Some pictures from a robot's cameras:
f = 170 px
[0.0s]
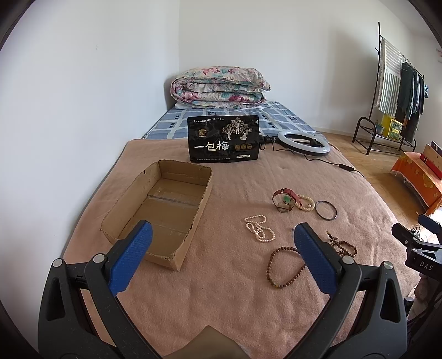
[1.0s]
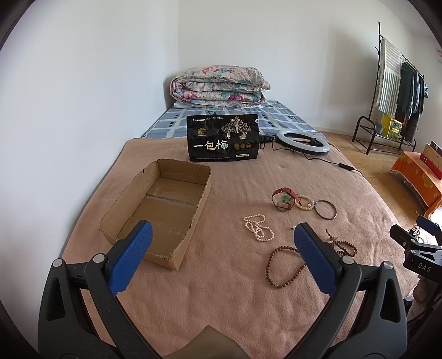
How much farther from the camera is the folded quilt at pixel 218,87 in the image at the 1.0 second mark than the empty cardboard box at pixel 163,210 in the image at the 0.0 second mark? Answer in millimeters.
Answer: 761 mm
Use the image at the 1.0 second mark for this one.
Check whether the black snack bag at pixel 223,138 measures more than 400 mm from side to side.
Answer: no
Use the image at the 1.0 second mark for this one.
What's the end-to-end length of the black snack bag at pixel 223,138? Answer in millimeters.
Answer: approx. 238 mm
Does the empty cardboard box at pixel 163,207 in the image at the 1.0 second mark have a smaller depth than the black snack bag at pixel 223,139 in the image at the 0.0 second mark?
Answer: yes
